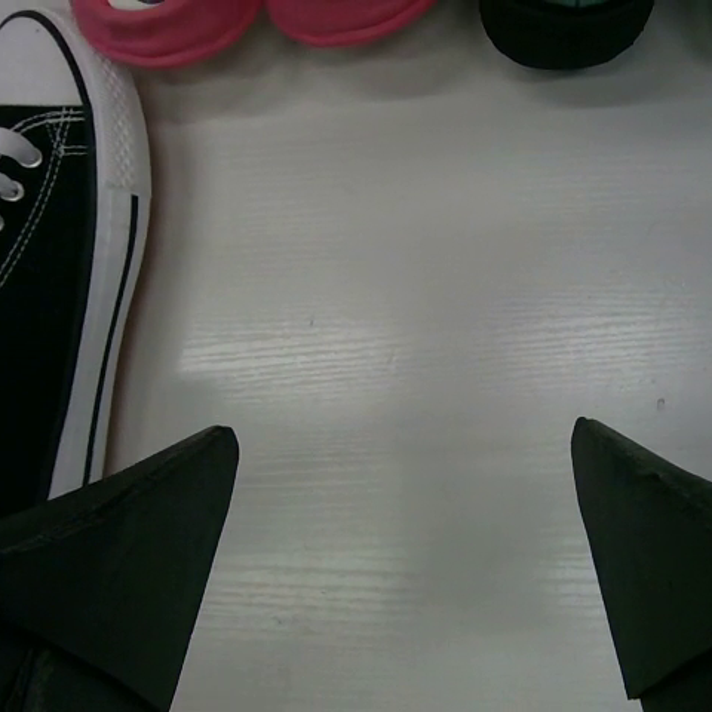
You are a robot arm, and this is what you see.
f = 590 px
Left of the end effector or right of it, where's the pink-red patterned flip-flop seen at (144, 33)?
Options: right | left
left
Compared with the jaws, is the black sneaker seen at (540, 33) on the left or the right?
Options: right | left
right
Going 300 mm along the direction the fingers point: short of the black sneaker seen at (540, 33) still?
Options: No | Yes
No
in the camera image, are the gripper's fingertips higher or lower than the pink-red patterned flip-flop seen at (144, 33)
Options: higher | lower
lower
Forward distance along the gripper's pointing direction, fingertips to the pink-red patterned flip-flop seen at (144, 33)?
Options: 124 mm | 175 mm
175 mm
